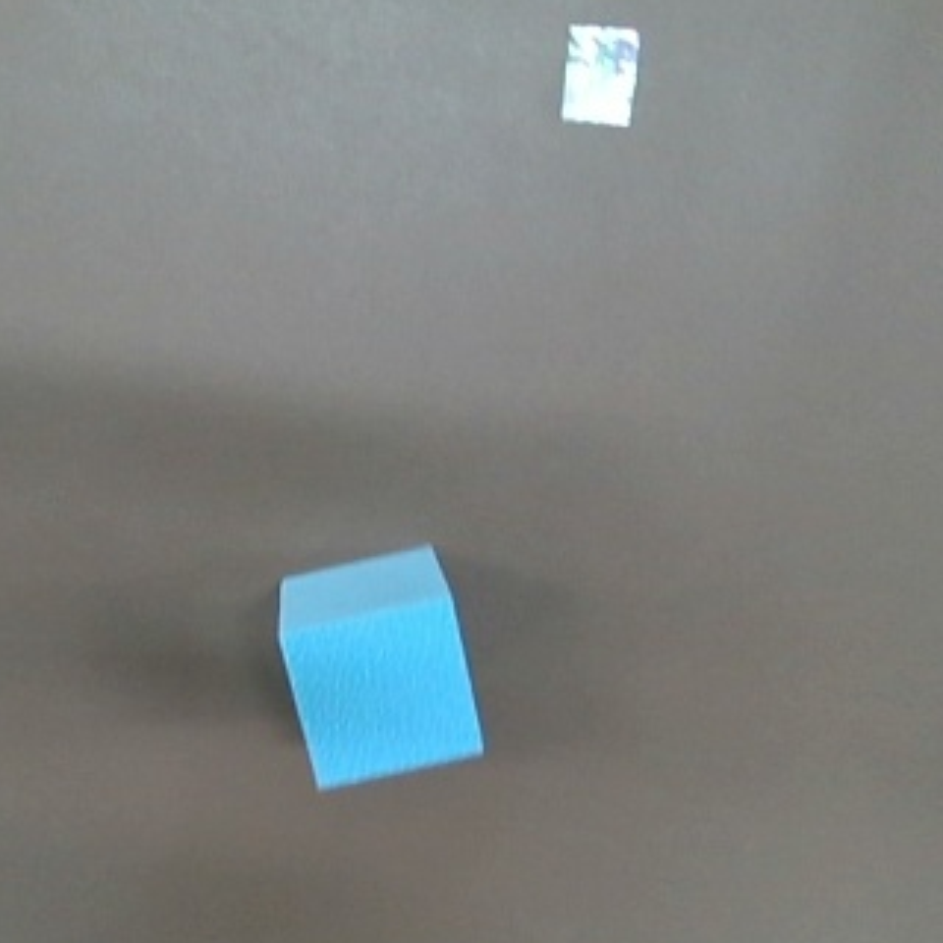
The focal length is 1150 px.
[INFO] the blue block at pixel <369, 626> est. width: 6.0 cm.
